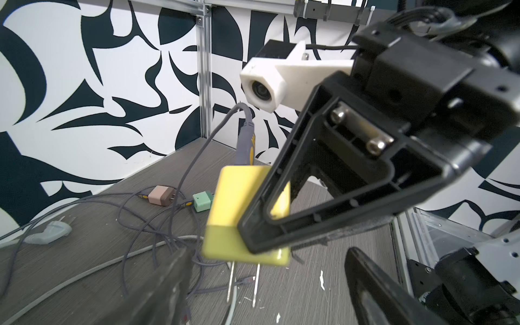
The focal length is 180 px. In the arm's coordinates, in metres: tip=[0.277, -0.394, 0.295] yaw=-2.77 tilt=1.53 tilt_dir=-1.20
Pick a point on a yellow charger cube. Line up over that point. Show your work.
Yellow charger cube: pixel (233, 202)
Where the gripper would land: (264, 259)
Offset right in the image ≈ -0.020 m
Offset up in the image ≈ 0.017 m
Image right, in the arm's axes = (cos(yaw), sin(yaw)) = (cos(-2.77), sin(-2.77)) = (-0.932, -0.363)
Image up, in the arm's axes = (-sin(yaw), cos(yaw)) = (0.363, -0.932)
Move = offset right · image right + offset up · image up = -0.020 · (-0.932, -0.363) + 0.017 · (0.363, -0.932) = (0.025, -0.009) m
Goal = tip + move = (0.277, -0.394) + (0.025, -0.009) = (0.302, -0.403) m
Distance to move = √(0.025² + (-0.009)²) = 0.027 m
Lined up before the move (within 0.02 m)? 0.027 ≥ 0.02, so no
